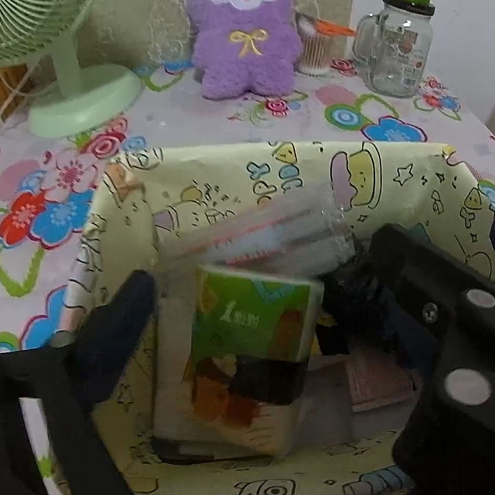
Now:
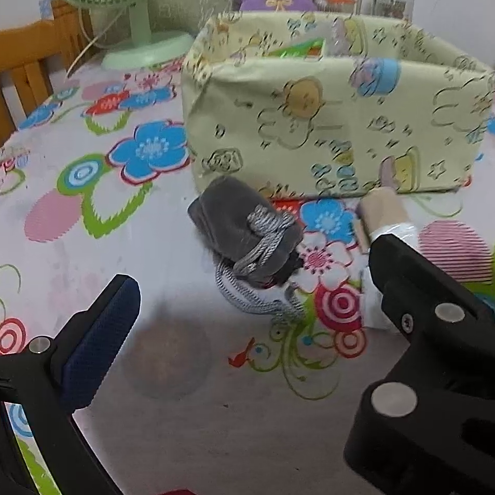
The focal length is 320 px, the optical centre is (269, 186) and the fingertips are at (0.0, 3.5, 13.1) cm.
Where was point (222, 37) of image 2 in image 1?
[133, 199]
